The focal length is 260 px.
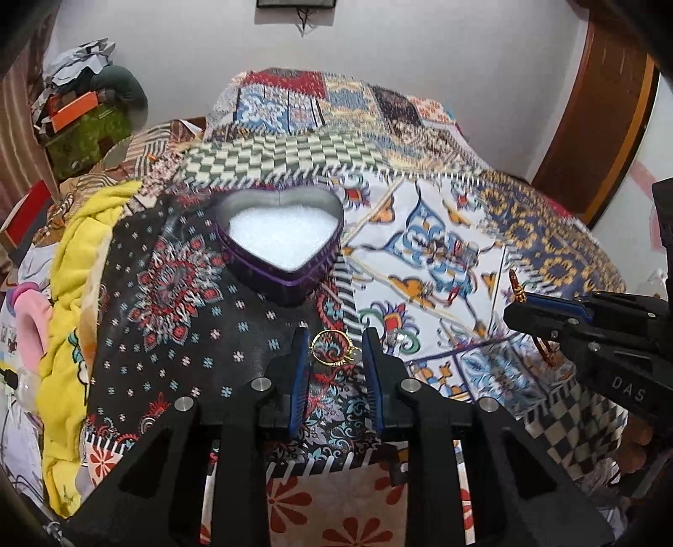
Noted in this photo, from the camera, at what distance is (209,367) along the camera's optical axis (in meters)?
0.131

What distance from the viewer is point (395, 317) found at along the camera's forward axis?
17.7cm

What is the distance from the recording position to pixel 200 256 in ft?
0.624

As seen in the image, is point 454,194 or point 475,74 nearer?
point 454,194

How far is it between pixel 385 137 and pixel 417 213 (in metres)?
0.249

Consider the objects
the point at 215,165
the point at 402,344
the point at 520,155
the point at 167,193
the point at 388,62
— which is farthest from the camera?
the point at 520,155

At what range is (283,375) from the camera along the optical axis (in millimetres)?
84

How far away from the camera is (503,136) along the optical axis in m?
1.500

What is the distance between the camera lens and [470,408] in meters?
0.066

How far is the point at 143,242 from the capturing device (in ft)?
0.642

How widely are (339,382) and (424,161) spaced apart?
31.1cm

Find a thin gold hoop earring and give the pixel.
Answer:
(332, 347)

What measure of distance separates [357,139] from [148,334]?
12.93 inches

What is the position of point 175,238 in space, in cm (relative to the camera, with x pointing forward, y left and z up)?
(19.7, 14.5, 2.9)

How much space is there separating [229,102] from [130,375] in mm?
610

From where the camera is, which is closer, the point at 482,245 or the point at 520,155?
the point at 482,245

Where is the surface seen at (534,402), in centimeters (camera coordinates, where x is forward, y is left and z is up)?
(12.9, -14.4, -9.6)

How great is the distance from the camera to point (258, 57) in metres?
0.991
